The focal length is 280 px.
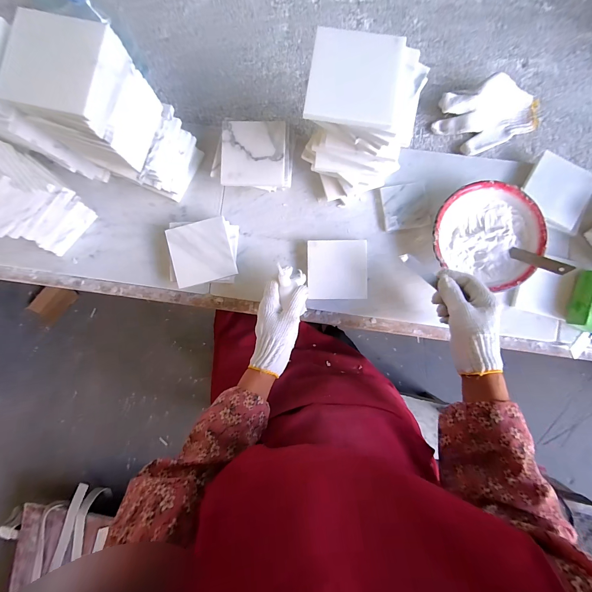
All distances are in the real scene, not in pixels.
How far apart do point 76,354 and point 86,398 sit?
0.24 m

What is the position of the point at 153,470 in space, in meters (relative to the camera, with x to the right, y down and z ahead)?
(-0.181, 0.222, 0.356)

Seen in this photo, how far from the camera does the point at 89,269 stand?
518mm

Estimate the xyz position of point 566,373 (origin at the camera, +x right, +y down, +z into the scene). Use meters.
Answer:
(1.265, 0.364, 1.313)

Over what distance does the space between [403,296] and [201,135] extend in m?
0.47

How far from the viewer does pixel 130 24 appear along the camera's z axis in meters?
0.53

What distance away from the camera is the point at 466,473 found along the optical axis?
1.143ft

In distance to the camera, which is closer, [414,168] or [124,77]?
[124,77]

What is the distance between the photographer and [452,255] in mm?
466

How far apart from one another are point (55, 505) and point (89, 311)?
814mm

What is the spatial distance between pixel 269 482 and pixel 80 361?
1.56 meters

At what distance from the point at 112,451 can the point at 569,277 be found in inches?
71.87

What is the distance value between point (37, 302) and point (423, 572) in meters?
1.78

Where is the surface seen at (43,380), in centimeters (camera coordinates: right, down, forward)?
(-123.6, 41.3, 137.6)

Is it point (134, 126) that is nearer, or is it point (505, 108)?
point (134, 126)

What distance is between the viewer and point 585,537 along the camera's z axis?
535 mm

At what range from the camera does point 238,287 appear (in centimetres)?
50.0

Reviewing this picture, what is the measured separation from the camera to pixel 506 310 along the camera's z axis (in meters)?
0.49

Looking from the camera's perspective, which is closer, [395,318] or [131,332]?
[395,318]

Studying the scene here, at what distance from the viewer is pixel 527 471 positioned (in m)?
0.32

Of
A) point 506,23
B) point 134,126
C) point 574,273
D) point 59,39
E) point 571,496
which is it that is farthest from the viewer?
point 571,496

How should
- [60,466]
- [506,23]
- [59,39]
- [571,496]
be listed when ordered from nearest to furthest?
[59,39] → [506,23] → [571,496] → [60,466]

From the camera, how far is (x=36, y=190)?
1.306 ft
